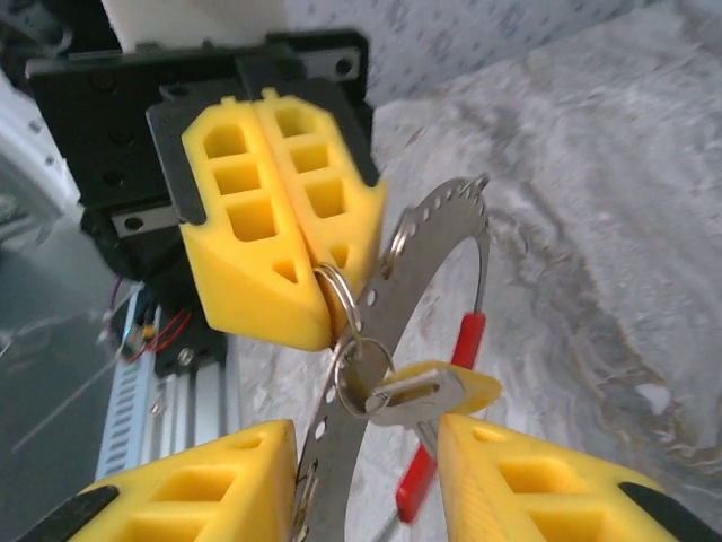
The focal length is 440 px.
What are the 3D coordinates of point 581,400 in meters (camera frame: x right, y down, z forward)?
(0.151, 0.089, 0.301)

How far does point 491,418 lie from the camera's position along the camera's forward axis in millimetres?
310

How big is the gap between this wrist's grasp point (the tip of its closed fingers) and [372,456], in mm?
240

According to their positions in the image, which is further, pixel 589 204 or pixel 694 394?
pixel 589 204

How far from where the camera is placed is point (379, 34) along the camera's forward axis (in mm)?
645

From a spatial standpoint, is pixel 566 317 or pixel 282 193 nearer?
pixel 282 193

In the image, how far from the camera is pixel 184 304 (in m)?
0.444

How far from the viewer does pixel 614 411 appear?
291mm

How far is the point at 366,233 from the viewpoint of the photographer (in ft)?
0.340

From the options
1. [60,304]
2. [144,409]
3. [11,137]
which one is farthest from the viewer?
[60,304]

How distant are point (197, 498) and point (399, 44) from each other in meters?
0.706

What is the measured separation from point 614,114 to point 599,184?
130 mm

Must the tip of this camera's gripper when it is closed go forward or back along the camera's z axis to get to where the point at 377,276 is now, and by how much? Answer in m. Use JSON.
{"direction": "forward", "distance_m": 0.018}

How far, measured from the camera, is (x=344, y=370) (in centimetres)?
9.8

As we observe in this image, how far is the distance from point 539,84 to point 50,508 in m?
0.703

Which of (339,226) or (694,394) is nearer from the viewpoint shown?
(339,226)

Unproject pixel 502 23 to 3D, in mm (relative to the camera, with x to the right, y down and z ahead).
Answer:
(217, -385, 678)

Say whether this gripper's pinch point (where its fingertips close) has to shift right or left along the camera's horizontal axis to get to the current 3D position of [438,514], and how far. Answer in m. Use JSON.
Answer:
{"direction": "right", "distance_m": 0.047}

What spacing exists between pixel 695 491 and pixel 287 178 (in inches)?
11.64

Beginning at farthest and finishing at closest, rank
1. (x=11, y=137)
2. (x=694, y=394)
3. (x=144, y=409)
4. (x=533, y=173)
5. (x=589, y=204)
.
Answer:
(x=533, y=173) → (x=589, y=204) → (x=144, y=409) → (x=11, y=137) → (x=694, y=394)

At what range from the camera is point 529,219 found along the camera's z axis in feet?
1.402

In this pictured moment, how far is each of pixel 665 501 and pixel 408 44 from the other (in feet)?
2.341

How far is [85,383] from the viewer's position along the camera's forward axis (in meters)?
0.437

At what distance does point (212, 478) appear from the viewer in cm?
7.2

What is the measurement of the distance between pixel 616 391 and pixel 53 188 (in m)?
0.447

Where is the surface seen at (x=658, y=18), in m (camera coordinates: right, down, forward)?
(0.423, -0.362, 0.625)

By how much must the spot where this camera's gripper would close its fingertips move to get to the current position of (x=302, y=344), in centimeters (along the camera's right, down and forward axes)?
(-1.5, -1.8, 0.9)
